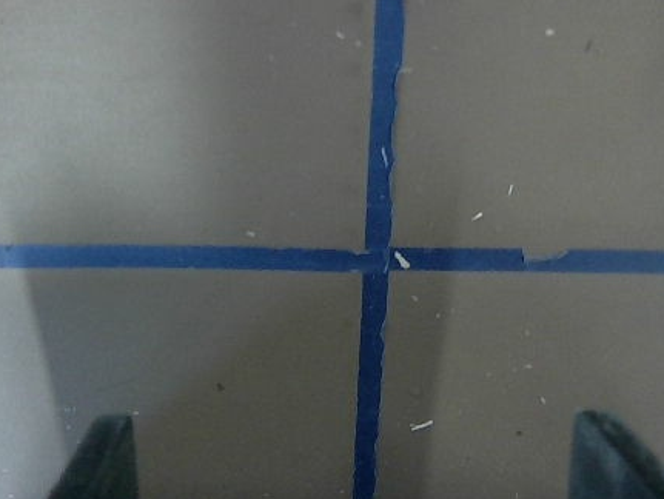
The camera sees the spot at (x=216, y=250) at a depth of 27 cm.
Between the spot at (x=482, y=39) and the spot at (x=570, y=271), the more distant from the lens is the spot at (x=570, y=271).
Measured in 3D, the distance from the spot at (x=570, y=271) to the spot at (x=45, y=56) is 21 cm.
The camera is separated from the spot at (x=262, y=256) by 27 cm.
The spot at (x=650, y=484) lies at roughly 11 cm from the camera.
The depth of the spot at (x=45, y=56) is 24 cm.
